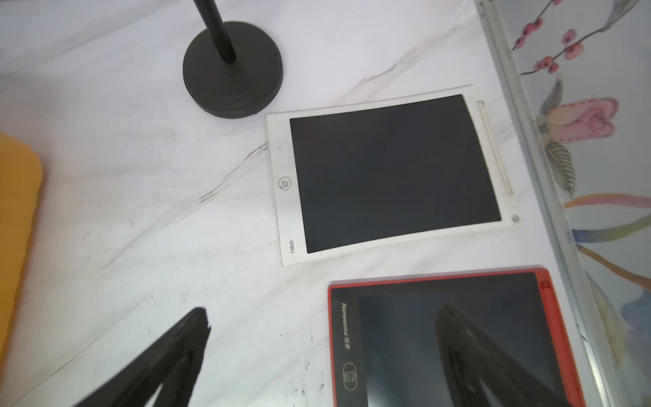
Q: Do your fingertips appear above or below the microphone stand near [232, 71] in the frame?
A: The fingertips appear below the microphone stand near [232, 71] in the frame.
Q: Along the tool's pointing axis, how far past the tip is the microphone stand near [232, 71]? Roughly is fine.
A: Something like 22 centimeters.
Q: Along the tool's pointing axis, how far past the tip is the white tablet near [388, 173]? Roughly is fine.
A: Something like 17 centimeters.
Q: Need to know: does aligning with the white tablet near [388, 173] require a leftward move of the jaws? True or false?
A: false
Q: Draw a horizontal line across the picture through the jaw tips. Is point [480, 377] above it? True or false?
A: False.
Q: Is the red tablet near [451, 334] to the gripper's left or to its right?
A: The red tablet near [451, 334]? right.
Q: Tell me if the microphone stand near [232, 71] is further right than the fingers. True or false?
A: false
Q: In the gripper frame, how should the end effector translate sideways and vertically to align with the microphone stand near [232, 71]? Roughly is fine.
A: Shift 10 centimeters left and 9 centimeters up.
